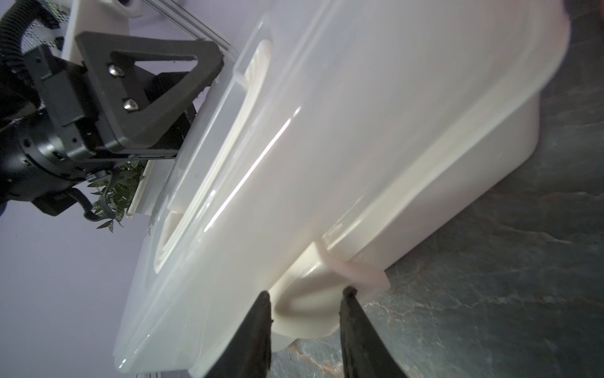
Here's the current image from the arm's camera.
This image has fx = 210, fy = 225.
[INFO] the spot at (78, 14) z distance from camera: 5 inches.
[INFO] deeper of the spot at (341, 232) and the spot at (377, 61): The spot at (341, 232).
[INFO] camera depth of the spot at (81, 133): 4 inches.
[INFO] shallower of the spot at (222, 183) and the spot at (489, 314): The spot at (222, 183).
